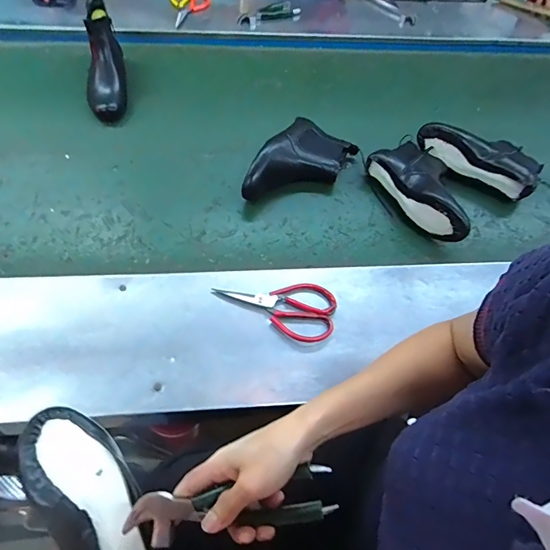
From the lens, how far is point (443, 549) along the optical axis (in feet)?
0.793

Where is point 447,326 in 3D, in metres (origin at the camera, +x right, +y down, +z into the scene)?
(0.184, 0.056, 0.417)

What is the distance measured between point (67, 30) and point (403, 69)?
0.968 meters

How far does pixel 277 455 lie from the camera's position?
1.120 ft

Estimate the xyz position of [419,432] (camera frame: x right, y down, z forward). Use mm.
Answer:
(106, 115, 285)

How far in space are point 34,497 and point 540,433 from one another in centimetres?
44.6

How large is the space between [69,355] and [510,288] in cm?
57.6

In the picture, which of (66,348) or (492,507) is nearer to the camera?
(492,507)

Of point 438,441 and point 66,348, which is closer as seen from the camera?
point 438,441

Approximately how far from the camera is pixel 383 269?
2.246 ft

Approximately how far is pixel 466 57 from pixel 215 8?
0.790 meters

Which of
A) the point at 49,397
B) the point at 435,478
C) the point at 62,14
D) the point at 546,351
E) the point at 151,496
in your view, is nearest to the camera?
the point at 546,351

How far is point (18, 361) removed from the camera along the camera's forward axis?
1.882 ft

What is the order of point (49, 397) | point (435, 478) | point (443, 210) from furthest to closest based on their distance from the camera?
point (443, 210), point (49, 397), point (435, 478)

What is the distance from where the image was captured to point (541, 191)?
860mm

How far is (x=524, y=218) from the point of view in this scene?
80.6 cm

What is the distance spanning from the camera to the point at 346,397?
0.370 m

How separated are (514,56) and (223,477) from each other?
1.342 meters

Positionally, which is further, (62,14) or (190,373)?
(62,14)

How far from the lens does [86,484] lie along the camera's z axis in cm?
39.2

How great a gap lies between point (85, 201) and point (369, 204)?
576 mm

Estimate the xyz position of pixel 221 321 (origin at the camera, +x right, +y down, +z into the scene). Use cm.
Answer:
(-8.6, 7.6, 63.2)

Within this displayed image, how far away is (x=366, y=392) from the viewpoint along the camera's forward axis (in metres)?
0.378
